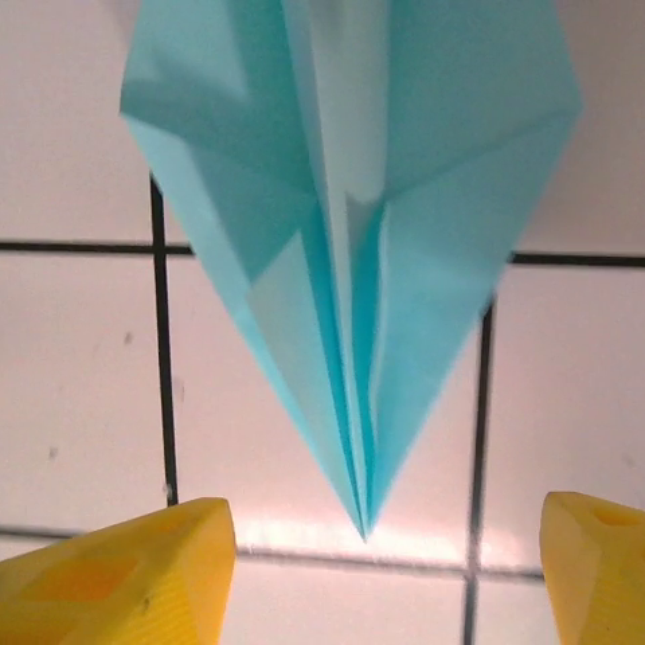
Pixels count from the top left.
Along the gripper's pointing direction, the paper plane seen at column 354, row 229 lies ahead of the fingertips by 0.07 m.
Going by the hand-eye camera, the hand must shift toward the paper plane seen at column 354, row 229 up.
